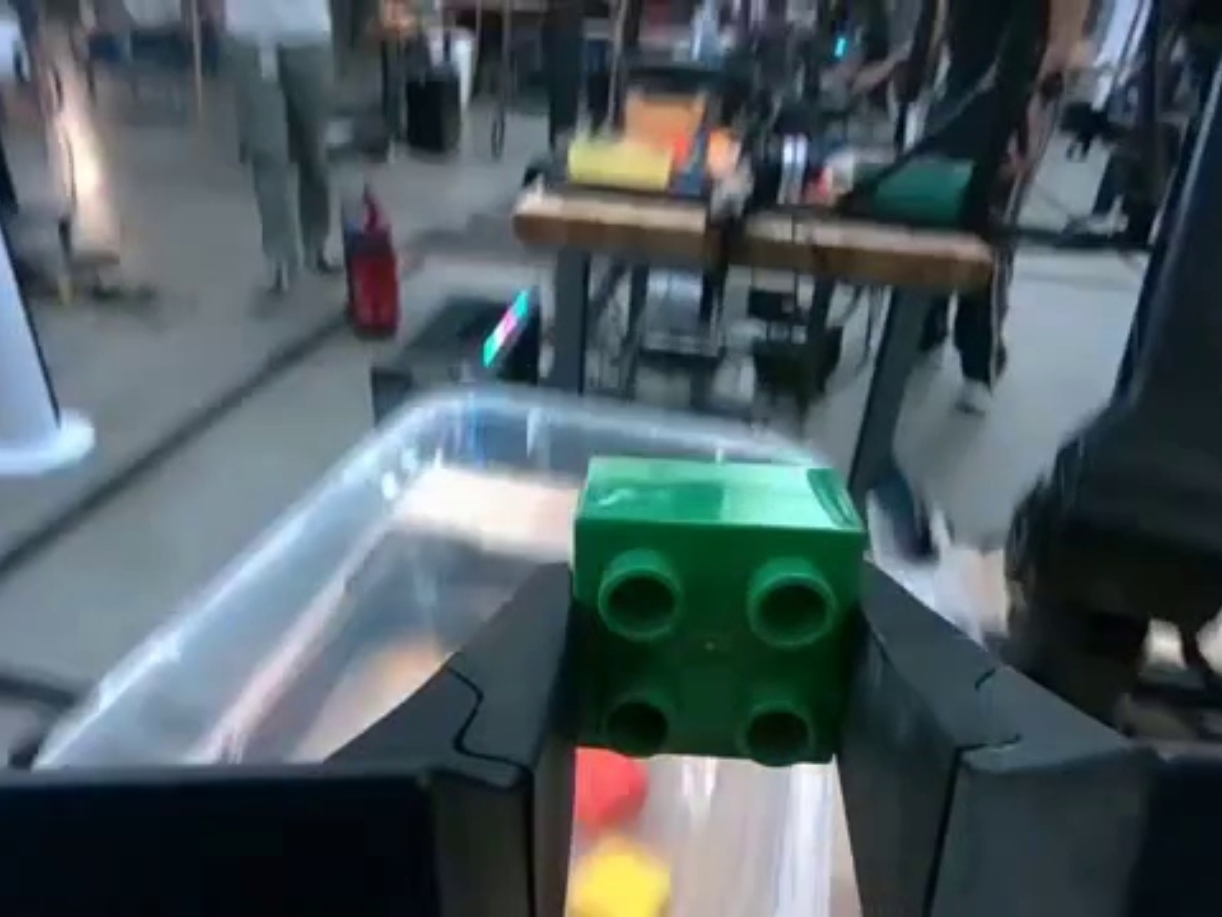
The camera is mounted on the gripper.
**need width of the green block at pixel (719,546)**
approximately 3.1 cm

